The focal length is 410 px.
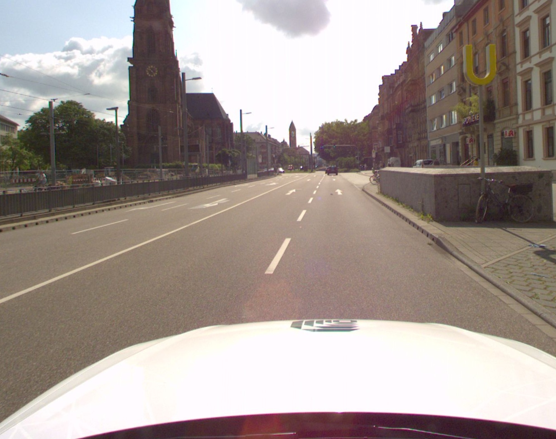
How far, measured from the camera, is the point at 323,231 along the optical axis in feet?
32.1

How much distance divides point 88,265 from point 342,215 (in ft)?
25.9

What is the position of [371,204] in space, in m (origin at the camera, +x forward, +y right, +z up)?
(16.54, 3.95, 0.64)

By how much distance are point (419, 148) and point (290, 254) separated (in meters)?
55.9

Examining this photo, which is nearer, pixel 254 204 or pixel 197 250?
pixel 197 250

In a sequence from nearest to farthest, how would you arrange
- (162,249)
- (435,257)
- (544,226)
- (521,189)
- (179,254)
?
(435,257) → (179,254) → (162,249) → (544,226) → (521,189)

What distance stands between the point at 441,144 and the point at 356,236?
43.5 m

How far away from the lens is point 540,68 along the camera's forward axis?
23.6 meters

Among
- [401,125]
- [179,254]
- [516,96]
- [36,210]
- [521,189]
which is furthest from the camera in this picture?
[401,125]

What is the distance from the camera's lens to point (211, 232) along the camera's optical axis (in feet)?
33.4

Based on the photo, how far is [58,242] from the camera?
33.3 feet

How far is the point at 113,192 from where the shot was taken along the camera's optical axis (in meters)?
20.8

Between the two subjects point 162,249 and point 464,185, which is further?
point 464,185

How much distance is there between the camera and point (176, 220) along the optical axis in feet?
43.2

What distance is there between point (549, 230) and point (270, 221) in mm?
7057

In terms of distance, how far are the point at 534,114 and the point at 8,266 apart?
28.8 meters

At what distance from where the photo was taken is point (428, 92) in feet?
168

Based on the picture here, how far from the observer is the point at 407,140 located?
225ft

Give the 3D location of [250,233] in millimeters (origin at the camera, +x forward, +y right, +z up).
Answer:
(9929, -583, -285)

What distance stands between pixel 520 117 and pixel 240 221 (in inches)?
977

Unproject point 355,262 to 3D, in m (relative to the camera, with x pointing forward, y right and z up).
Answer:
(6.63, 1.31, -0.66)

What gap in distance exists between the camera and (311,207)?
51.7 feet

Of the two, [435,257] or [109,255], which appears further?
[109,255]
